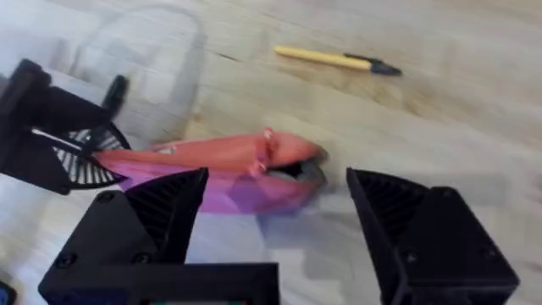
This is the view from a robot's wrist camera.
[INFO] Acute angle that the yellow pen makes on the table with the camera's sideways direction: 16°
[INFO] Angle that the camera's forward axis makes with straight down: 13°
